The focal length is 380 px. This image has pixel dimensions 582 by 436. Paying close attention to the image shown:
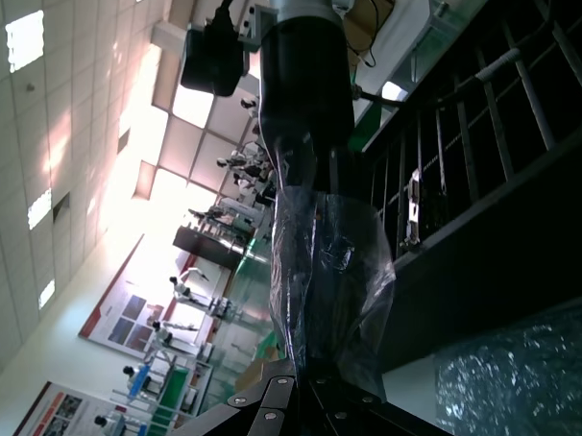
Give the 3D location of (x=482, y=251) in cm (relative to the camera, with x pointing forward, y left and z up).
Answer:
(33.3, -16.8, -2.9)

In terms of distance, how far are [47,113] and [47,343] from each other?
4.354m

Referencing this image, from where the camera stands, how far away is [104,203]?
7.861 m

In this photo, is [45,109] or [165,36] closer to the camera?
[45,109]

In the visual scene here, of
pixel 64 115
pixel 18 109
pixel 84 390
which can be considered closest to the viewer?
pixel 18 109

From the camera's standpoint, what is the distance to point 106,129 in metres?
6.637

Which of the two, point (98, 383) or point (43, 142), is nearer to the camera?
point (43, 142)

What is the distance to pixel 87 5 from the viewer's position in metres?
4.789

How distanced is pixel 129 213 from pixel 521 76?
9.355 meters

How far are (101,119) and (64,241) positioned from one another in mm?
2331

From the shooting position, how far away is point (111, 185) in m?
7.901

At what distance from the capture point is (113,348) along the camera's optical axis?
7.064m

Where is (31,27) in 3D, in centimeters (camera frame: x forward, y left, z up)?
(399.7, 282.8, 207.7)

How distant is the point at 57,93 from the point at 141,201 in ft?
14.291

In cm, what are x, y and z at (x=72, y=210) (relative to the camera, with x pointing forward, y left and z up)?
(660.7, 390.6, 13.0)

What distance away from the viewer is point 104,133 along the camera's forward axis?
21.909 feet

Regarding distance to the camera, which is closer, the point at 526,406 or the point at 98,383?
the point at 526,406

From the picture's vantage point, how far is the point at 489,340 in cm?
40.1

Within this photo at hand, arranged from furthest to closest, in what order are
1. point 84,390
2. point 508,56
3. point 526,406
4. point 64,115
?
point 84,390 > point 64,115 > point 508,56 > point 526,406

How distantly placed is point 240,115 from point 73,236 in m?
4.053

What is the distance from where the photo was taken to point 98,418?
584.4 centimetres

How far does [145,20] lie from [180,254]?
474.1 cm

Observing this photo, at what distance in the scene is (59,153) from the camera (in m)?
5.487
